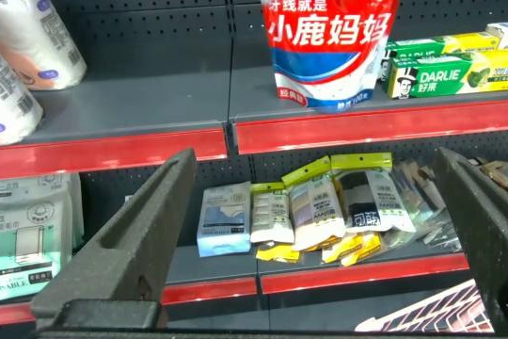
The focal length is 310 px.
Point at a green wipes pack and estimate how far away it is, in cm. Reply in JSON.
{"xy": [30, 211], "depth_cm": 68.2}
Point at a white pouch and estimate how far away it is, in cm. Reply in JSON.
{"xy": [15, 109], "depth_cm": 35.9}
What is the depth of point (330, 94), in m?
0.36
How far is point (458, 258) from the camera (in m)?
0.74
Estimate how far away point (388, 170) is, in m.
0.78
